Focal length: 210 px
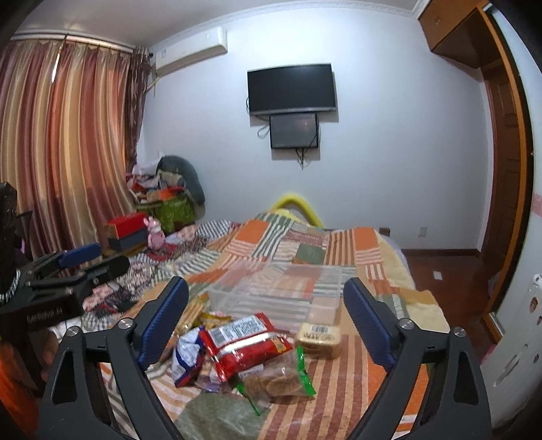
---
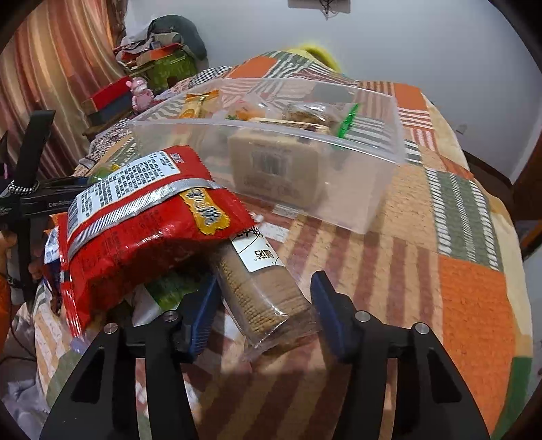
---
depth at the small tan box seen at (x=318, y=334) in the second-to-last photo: 29.6 centimetres
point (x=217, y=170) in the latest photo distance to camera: 17.5 centimetres
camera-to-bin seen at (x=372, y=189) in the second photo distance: 11.6 centimetres
